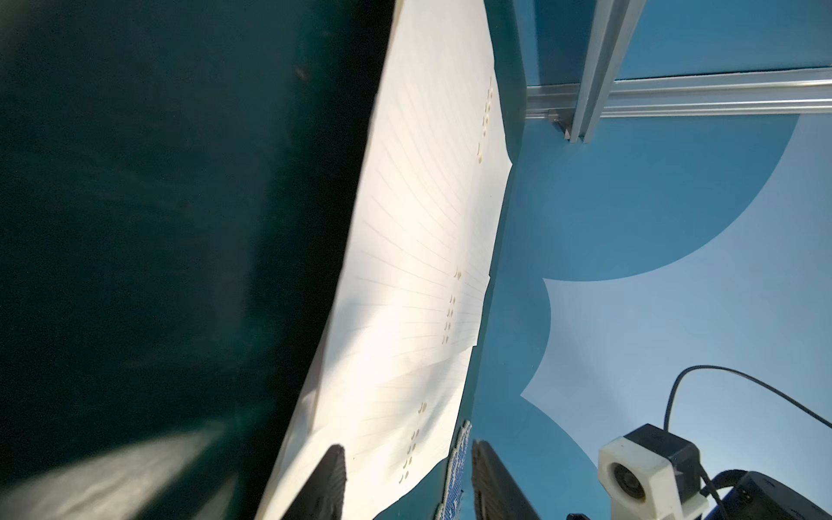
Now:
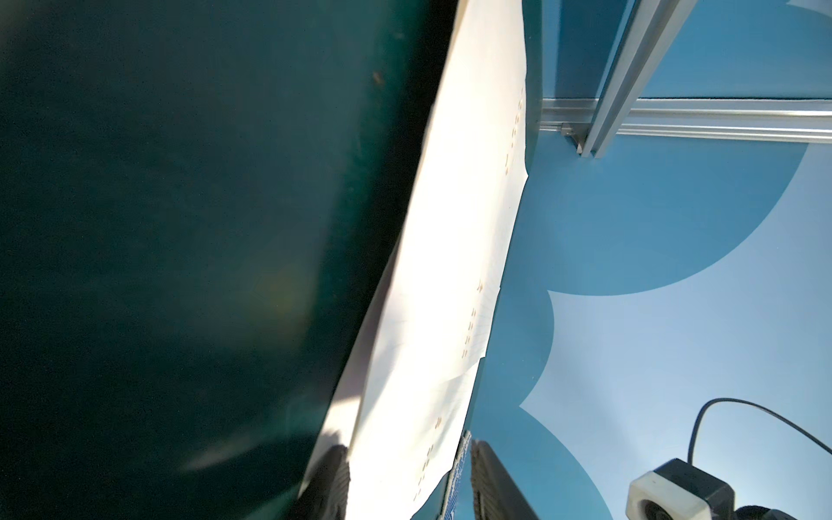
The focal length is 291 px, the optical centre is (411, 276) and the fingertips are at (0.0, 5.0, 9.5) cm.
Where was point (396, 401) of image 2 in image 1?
[360, 381]
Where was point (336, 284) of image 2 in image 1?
[278, 268]
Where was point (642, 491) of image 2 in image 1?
[610, 455]
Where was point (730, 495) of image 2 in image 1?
[694, 453]
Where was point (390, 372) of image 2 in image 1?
[351, 355]
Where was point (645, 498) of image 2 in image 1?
[613, 461]
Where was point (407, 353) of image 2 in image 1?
[370, 336]
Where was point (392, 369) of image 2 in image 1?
[353, 353]
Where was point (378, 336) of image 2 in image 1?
[332, 320]
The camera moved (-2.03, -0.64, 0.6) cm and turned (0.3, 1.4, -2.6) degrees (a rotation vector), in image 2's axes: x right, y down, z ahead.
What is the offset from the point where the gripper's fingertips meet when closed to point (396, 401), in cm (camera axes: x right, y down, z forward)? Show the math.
Match in image 1: (360, 381)
Lens distortion: small
Corrected for the turn = (360, 381) rotated by (-0.3, -1.4, 2.6) degrees = (348, 381)
Parallax in x = 348 - 396 = -48 px
Pixels from centre = 348 - 411 = -63 px
Depth = (focal length * move right - pixels from centre * move ahead) / parallax = (291 * (-2.03) - (-63) * 0.6) / (-48) = (-590.73 - (-37.8)) / (-48) = -552.93 / (-48) = 11.5 cm
Right of the camera ~ -0.6 cm
Down from the camera ~ 4.6 cm
From the fingertips = (right, down, depth) - fingertips = (-0.6, 4.6, 11.5) - (0.0, 5.0, 9.5) = (-0.6, -0.4, 2.0) cm
If I closed now, would that point be between the fingertips? no
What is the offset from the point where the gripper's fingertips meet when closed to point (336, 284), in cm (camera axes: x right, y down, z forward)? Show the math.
Match in image 1: (278, 268)
Lens distortion: small
Corrected for the turn = (278, 268) rotated by (-0.3, -1.4, 2.6) degrees = (270, 263)
Parallax in x = 270 - 336 = -66 px
Pixels from centre = 270 - 411 = -141 px
Depth = (focal length * move right - pixels from centre * move ahead) / parallax = (291 * (-2.03) - (-141) * 0.6) / (-66) = (-590.73 - (-84.6)) / (-66) = -506.13 / (-66) = 7.7 cm
Right of the camera = (x - centre x) * depth / focal length = (336 - 411) * 7.7 / 291 = -2.0 cm
Down from the camera = (y - centre y) * depth / focal length = (284 - 276) * 7.7 / 291 = 0.2 cm
From the fingertips = (right, down, depth) - fingertips = (-2.0, 0.2, 7.7) - (0.0, 5.0, 9.5) = (-2.0, -4.8, -1.8) cm
If I closed now, would that point be between the fingertips? no
